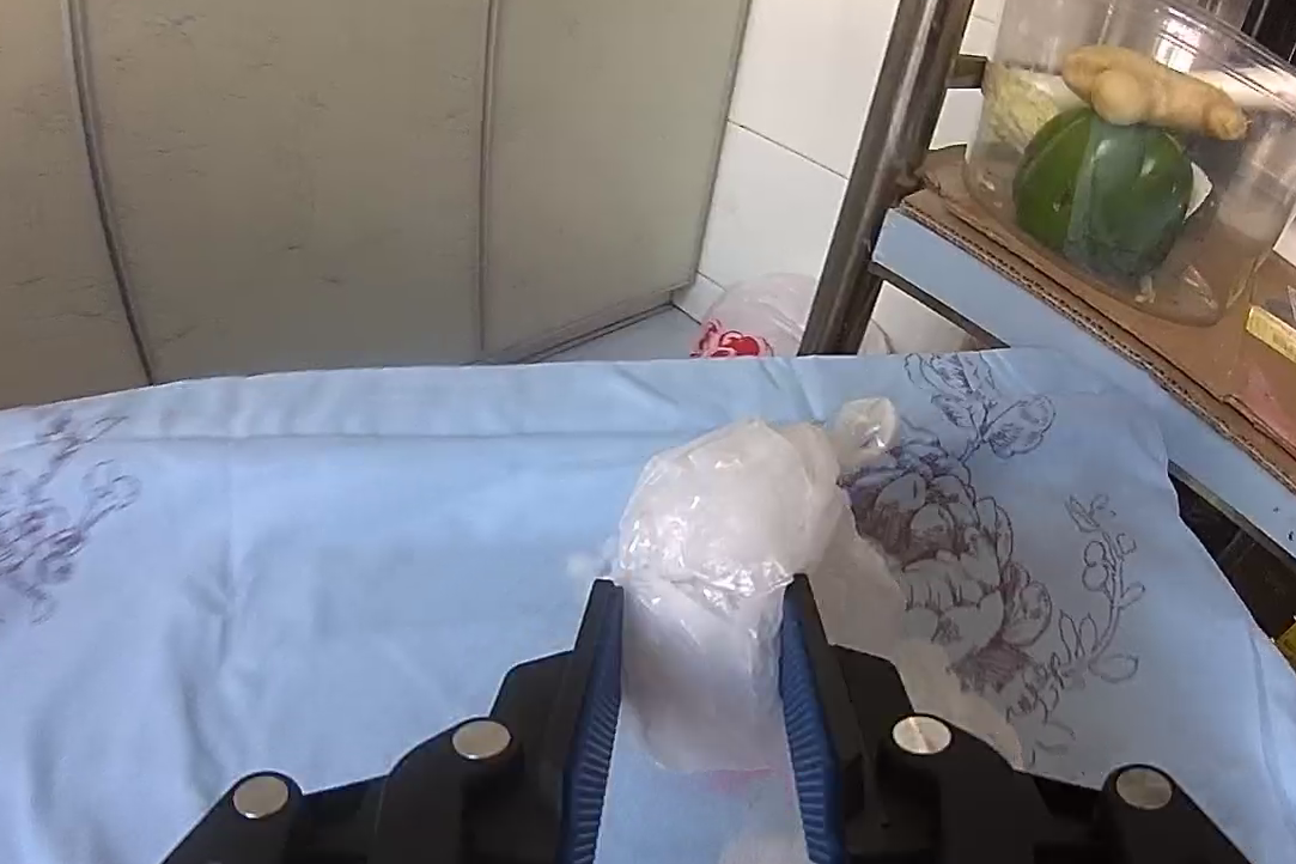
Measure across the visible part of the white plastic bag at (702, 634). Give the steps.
Real span ≈ 6.3 cm
Opposite edges: (658, 760), (776, 427)
Span in the image = √((776 − 658)² + (760 − 427)²) = 353 px
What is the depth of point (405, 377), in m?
0.24
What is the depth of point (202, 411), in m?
0.21
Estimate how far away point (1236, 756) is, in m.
0.19
